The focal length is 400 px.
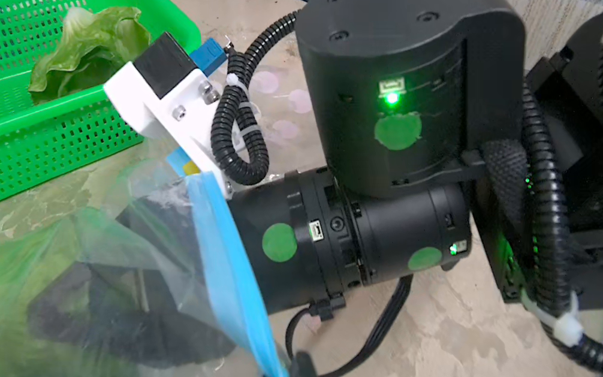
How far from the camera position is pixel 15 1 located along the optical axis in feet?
1.49

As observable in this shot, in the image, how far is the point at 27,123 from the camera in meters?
0.31

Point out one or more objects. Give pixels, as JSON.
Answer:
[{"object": "zip-top bag", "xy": [120, 227]}]

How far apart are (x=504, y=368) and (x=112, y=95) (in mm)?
300

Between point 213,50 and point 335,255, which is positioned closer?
point 335,255

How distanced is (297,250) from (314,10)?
86 millimetres

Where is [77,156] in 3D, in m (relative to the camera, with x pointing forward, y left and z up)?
(0.382, 0.216, 0.030)

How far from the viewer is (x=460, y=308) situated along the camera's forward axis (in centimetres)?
32.4

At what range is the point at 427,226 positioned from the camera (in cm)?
16.3

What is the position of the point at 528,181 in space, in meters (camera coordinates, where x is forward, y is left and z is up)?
(0.135, -0.074, 0.003)

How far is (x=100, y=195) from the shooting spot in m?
0.38

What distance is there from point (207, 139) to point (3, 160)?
0.26 m

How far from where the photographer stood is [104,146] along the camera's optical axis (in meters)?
0.39

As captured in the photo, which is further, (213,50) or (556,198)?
(213,50)

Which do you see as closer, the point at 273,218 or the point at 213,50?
the point at 273,218

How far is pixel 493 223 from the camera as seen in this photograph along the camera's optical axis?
150 millimetres

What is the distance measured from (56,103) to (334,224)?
0.890 ft

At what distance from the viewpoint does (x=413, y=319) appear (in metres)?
0.32
